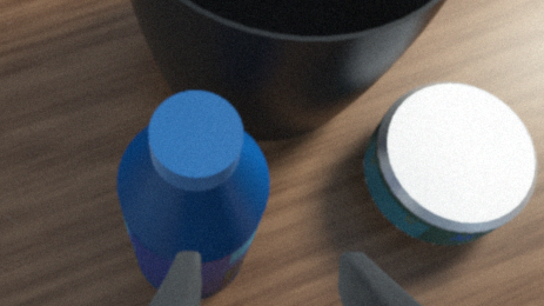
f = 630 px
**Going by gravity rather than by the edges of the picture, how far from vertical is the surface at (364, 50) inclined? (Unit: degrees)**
1°

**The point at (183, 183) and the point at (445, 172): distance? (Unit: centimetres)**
17.4cm

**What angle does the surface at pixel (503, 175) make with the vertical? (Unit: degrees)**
90°

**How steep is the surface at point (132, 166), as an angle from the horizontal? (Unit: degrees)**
61°

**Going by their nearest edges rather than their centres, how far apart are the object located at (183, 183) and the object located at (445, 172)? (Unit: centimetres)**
7.3cm

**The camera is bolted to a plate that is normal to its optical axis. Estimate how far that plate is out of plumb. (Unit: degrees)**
66°

